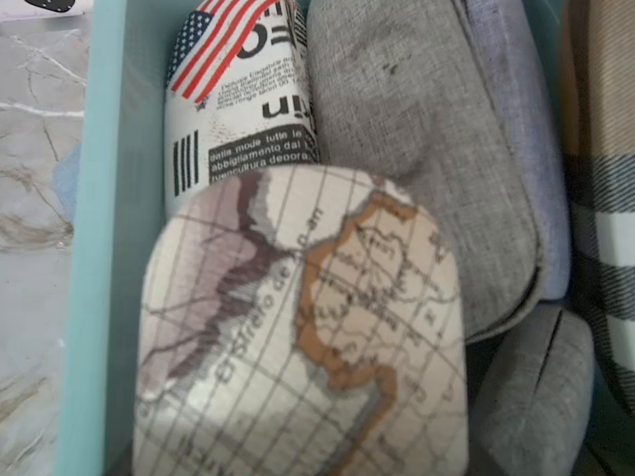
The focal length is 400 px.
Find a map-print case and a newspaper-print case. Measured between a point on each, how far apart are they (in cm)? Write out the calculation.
Map-print case: at (297, 363), depth ~ 6.3 cm
Newspaper-print case: at (240, 105), depth ~ 15.0 cm
Offset in the image plane ~ 6.4 cm
Depth offset = 15.0 - 6.3 = 8.7 cm
Straight-line distance = sqrt(offset in the image plane**2 + depth offset**2) = sqrt(6.4**2 + 8.7**2) = 10.8 cm
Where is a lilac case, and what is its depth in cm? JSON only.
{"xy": [506, 73], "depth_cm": 14.9}
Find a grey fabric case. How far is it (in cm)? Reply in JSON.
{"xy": [414, 116], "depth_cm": 12.8}
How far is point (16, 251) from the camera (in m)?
0.303
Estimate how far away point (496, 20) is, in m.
0.156
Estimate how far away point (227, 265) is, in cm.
6.5
